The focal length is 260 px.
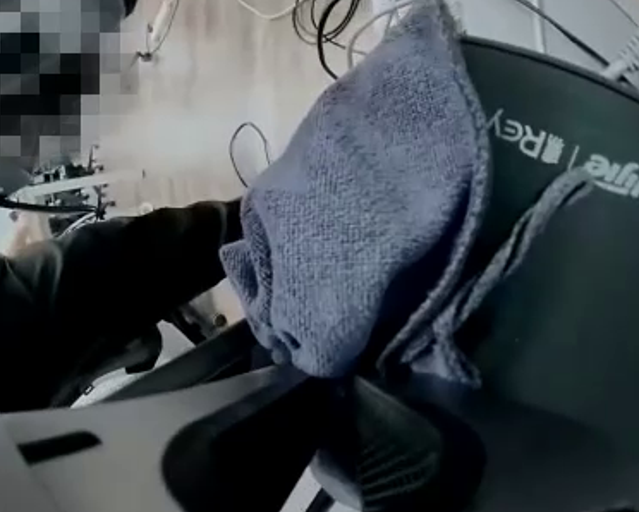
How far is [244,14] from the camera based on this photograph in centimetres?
58.7

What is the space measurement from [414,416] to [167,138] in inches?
53.87

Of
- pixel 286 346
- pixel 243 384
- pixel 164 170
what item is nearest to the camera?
pixel 243 384

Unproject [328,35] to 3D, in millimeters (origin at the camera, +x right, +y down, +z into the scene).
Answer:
(16, -505, 476)

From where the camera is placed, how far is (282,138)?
0.66 m

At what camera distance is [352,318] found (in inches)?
3.66

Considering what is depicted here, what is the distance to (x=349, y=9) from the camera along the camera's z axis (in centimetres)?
42.7

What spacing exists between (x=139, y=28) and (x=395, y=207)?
1.84 meters

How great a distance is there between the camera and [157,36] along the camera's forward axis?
896mm

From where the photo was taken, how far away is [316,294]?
97 mm

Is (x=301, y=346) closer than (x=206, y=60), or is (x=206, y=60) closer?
(x=301, y=346)

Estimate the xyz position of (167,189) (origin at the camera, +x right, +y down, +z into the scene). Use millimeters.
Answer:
(-773, -323, 1190)

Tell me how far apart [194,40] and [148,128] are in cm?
61.2

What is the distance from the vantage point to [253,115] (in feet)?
2.28

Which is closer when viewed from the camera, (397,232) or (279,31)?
(397,232)

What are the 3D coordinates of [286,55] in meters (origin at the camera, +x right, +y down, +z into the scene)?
(-0.094, -0.517, 0.562)

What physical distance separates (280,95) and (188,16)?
688 millimetres

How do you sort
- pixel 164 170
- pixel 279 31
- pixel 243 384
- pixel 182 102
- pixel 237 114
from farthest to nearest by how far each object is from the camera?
pixel 164 170 > pixel 182 102 > pixel 237 114 > pixel 279 31 > pixel 243 384

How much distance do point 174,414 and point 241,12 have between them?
97.0cm

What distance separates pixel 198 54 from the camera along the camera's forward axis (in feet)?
2.50

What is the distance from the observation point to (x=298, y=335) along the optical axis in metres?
0.10

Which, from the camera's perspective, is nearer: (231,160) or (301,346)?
(301,346)

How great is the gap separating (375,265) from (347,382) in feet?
0.17
